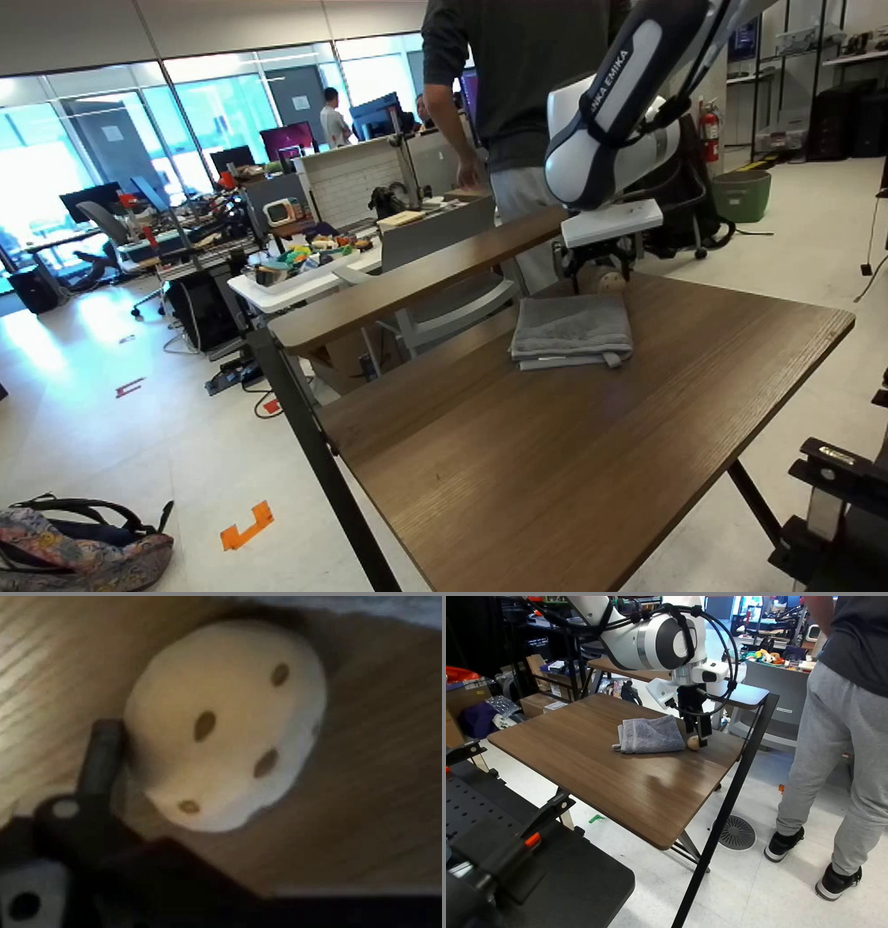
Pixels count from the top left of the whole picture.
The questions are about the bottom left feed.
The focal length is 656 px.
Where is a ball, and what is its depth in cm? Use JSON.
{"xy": [234, 725], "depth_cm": 14.3}
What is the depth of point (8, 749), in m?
0.19
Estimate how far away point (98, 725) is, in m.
0.15
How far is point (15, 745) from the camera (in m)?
0.19
